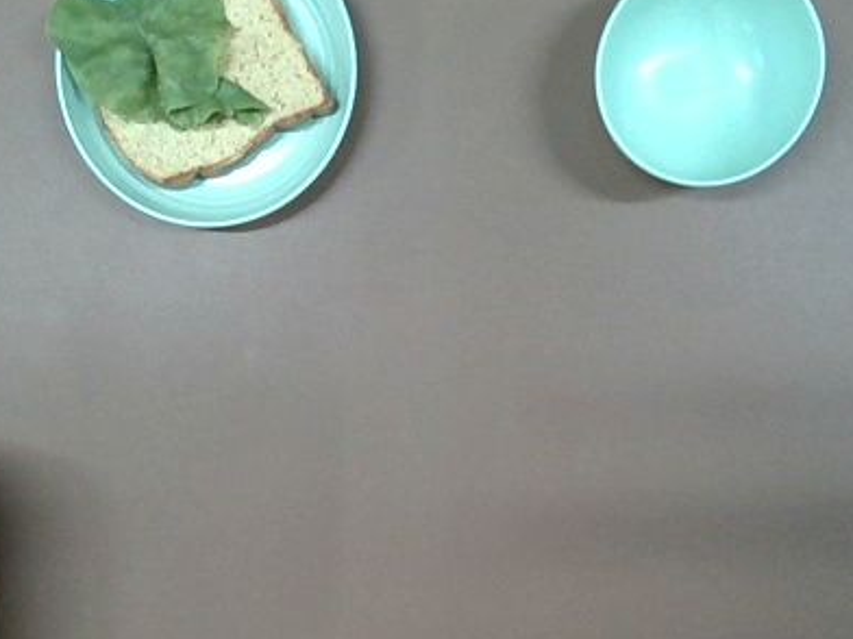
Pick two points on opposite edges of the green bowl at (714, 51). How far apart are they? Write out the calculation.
True span ~ 13.1 cm
Opposite edges: (597, 67), (823, 67)
Span in the image = 823 - 597 = 226 px
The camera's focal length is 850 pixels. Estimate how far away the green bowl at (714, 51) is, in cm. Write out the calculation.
Distance = focal length * true span / span in the image = 850 * 13.1 / 226 = 49.3 cm
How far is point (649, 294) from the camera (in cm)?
57.6
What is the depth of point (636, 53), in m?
0.535
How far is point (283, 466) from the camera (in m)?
0.612
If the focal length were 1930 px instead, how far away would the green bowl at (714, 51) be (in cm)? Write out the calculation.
Distance = focal length * true span / span in the image = 1930 * 13.1 / 226 = 111.9 cm
